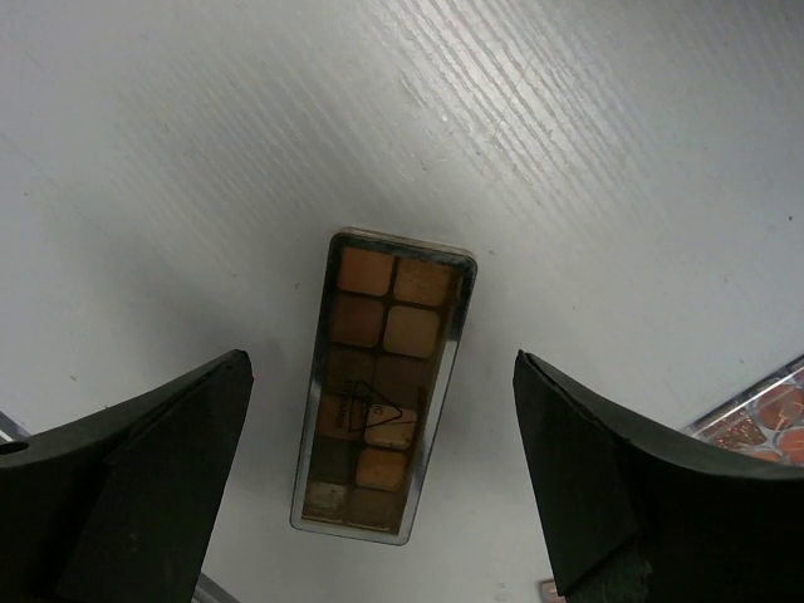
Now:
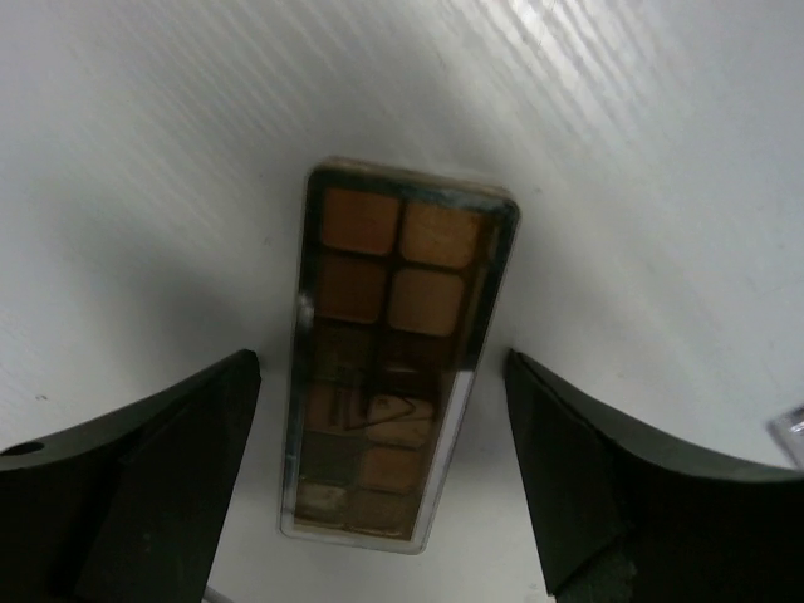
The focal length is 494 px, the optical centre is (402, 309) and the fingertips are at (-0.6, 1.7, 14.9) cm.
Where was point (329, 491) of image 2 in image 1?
[332, 491]
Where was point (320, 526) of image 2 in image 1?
[323, 522]
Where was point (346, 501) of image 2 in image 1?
[345, 500]
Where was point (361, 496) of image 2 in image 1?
[358, 495]
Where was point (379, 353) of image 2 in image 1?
[377, 370]
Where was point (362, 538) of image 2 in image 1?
[357, 531]
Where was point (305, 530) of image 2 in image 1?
[311, 523]
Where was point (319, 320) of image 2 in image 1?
[333, 345]
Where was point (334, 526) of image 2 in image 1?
[334, 522]
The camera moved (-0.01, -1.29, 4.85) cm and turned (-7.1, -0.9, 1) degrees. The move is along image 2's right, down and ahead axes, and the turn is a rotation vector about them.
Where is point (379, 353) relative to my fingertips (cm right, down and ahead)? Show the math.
In image 1: (377, 370)
Lens distortion: small
With the camera's turn undone = (377, 370) rotated by (7.1, 0.9, -1) degrees = (385, 309)
Shift in y = 309 - 353 = -44 px
Pixels from centre = 309 - 309 = 0 px
Depth = (focal length × move down - pixels from centre × move ahead) / shift = (494 × (-1.29) - 0 × 4.85) / (-44) = (-637.26 - 0) / (-44) = -637.26 / (-44) = 14.5 cm
Right of the camera = (x - centre x) × depth / focal length = (379 - 402) × 14.5 / 494 = -0.7 cm
Down from the camera = (y - centre y) × depth / focal length = (353 - 309) × 14.5 / 494 = 1.3 cm
From the fingertips = (right, down, depth) - fingertips = (-0.7, 1.3, 14.5) - (-0.6, 1.7, 14.9) = (-0.1, -0.4, -0.4) cm
Would closing now pinch that exact spot? yes
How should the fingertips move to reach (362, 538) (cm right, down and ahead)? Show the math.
In image 1: (357, 531)
Lens distortion: small
With the camera's turn undone = (357, 531) rotated by (7.1, 0.9, -1) degrees = (370, 461)
Shift in y = 461 - 538 = -77 px
Pixels from centre = 461 - 309 = 152 px
Depth = (focal length × move down - pixels from centre × move ahead) / shift = (494 × (-1.29) - 152 × 4.85) / (-77) = (-637.26 - 737.2) / (-77) = -1374.46 / (-77) = 17.9 cm
Right of the camera = (x - centre x) × depth / focal length = (362 - 402) × 17.9 / 494 = -1.4 cm
Down from the camera = (y - centre y) × depth / focal length = (538 - 309) × 17.9 / 494 = 8.3 cm
From the fingertips = (right, down, depth) - fingertips = (-1.4, 8.3, 17.9) - (-0.6, 1.7, 14.9) = (-0.8, 6.6, 3.0) cm
Would closing now pinch that exact spot? no
